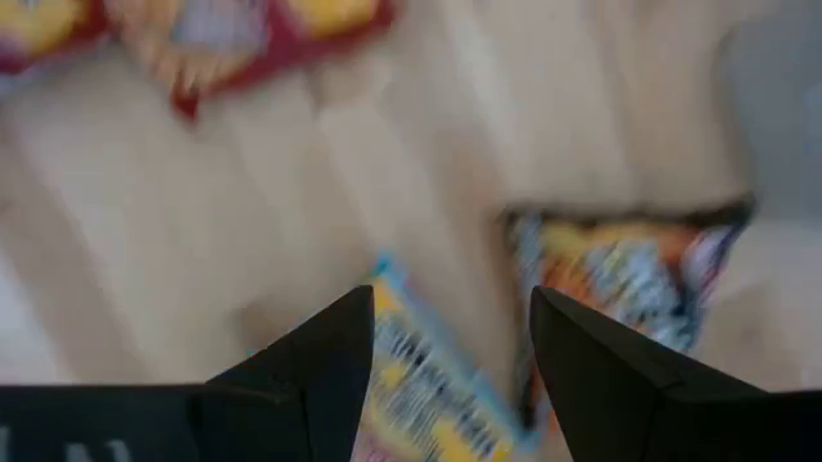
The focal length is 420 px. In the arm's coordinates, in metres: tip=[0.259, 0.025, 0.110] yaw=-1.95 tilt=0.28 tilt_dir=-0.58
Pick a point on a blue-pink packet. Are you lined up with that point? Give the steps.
Blue-pink packet: pixel (418, 398)
Going straight down, the gripper lands at: (423, 247)
Gap right in the image: about -0.004 m
Gap up in the image: about -0.073 m
Image right, in the arm's axes = (cos(yaw), sin(yaw)) = (cos(-1.95), sin(-1.95)) = (-0.370, -0.929)
Image up, in the arm's axes = (-sin(yaw), cos(yaw)) = (0.929, -0.370)
Move = gap right * image right + gap up * image up = -0.004 * (-0.370, -0.929) + (-0.073) * (0.929, -0.370) = (-0.066, 0.031) m
Target = tip + move = (0.259, 0.025) + (-0.066, 0.031) = (0.193, 0.056) m
Length of the move = sqrt((-0.066)^2 + 0.031^2) = 0.073 m
Lined up (within 0.02 m)? 0.073 >= 0.02, so no
